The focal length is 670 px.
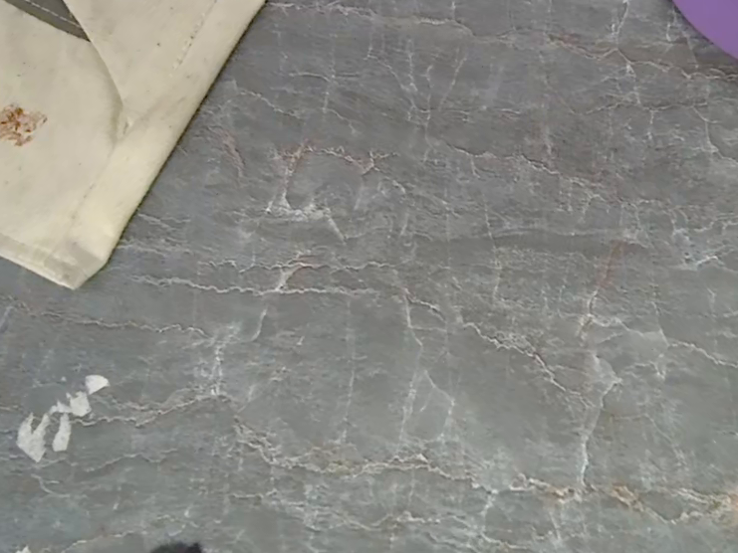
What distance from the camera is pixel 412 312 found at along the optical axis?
10.89 inches

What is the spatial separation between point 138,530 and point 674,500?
0.202 m

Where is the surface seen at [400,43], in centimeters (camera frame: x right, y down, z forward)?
(1.6, -9.9, 29.8)

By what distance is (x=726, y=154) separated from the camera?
0.258 m

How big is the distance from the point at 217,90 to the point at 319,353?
121 mm

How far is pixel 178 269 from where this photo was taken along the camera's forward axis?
30.2cm

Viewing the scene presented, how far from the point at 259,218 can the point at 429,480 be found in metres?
0.123

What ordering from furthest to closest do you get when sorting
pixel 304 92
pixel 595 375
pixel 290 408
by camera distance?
1. pixel 304 92
2. pixel 290 408
3. pixel 595 375

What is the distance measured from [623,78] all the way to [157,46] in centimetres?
20.6

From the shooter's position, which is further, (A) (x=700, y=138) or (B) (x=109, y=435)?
(B) (x=109, y=435)

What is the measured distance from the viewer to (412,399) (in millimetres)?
271

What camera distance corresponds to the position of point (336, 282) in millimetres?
286

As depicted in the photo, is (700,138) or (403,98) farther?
(403,98)

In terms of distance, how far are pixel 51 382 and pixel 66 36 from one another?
0.469ft

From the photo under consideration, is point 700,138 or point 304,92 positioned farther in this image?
point 304,92

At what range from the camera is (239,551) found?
0.276 meters

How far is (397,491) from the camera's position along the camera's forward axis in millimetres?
266

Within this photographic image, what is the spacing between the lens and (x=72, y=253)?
0.305 meters

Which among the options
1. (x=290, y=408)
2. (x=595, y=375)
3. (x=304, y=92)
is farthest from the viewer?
(x=304, y=92)

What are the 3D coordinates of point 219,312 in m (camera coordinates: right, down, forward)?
(-0.057, 0.012, 0.294)

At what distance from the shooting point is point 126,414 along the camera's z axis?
29.5cm

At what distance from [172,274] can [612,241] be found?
7.19 inches

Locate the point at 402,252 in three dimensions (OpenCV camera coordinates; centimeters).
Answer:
(1.6, -1.0, 28.2)
